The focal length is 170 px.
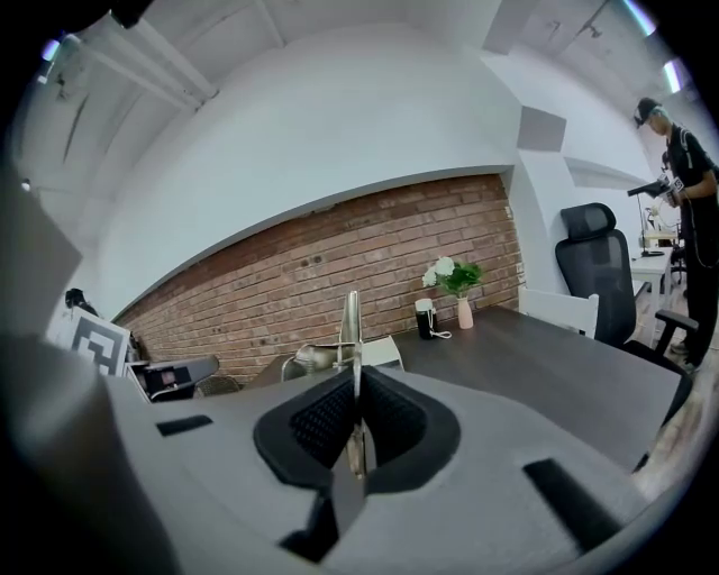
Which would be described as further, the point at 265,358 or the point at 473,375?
the point at 265,358

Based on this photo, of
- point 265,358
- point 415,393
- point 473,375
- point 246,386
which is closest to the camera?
point 415,393

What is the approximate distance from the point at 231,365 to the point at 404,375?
4.255ft

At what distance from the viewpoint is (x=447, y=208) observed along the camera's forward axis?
2.409 feet

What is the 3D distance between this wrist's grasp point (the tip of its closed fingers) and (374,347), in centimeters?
47.1

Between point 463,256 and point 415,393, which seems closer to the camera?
point 415,393

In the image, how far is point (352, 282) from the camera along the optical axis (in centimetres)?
79.6

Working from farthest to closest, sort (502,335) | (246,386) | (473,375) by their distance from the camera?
(246,386) > (502,335) > (473,375)

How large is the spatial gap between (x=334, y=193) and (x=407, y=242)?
38.8cm

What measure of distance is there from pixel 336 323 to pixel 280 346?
1.181ft

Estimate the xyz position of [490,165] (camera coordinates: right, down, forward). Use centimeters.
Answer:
(59.1, -54.4, 57.1)

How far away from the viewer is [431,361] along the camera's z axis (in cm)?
49.4

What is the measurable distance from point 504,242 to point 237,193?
1.384 meters

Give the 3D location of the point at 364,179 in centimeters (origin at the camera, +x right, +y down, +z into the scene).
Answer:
(1.1, -42.4, 62.2)

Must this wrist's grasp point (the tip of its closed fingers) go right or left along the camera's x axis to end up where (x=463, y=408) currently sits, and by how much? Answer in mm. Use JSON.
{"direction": "right", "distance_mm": 48}

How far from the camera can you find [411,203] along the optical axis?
74.7 centimetres

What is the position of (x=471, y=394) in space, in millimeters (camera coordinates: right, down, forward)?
(50, 51, 61)

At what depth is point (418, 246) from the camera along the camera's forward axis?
760 millimetres

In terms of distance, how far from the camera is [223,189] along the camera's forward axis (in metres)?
0.675

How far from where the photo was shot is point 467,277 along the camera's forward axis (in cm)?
55.3

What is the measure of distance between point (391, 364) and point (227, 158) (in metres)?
1.258

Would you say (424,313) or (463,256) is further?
(463,256)

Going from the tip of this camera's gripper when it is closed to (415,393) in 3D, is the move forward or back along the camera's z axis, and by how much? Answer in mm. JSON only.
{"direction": "back", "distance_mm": 39}

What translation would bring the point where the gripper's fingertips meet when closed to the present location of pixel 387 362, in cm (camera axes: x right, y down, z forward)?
(7.8, 16.8, 34.2)

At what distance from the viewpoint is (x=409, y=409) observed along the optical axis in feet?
0.201

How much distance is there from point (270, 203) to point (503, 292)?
1223 mm

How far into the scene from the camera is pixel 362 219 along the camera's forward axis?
0.771m
